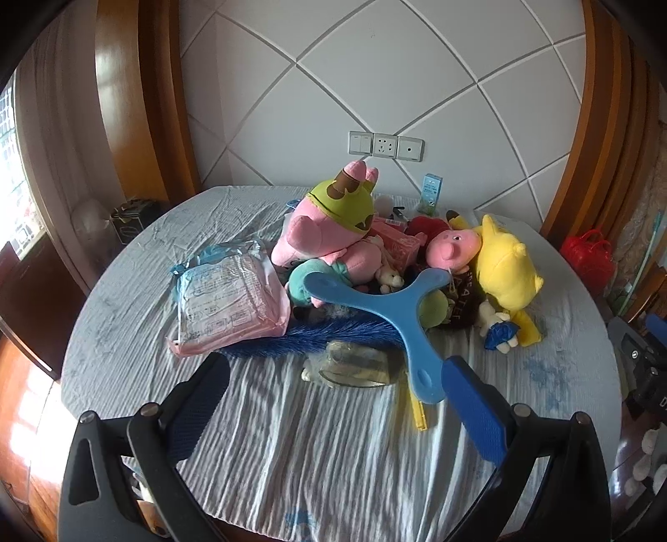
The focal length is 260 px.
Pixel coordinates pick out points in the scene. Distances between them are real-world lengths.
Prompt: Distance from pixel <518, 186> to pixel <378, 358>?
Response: approx. 37.1 inches

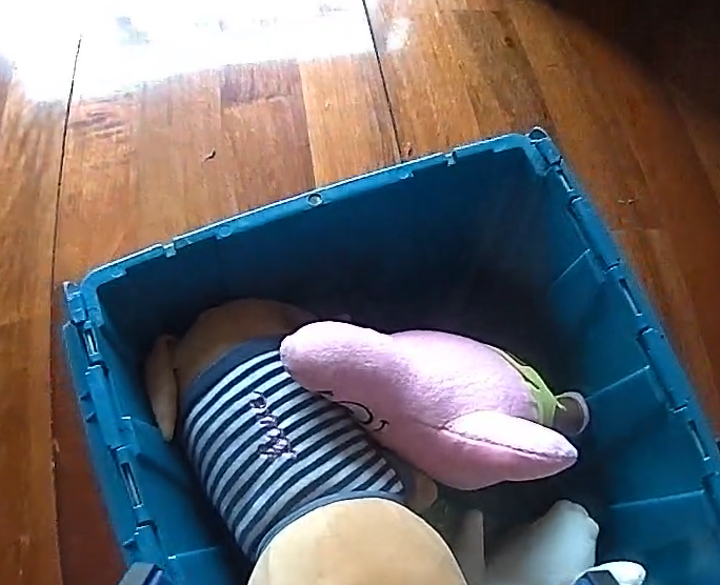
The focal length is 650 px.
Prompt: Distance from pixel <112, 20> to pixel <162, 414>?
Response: approx. 32.5 inches

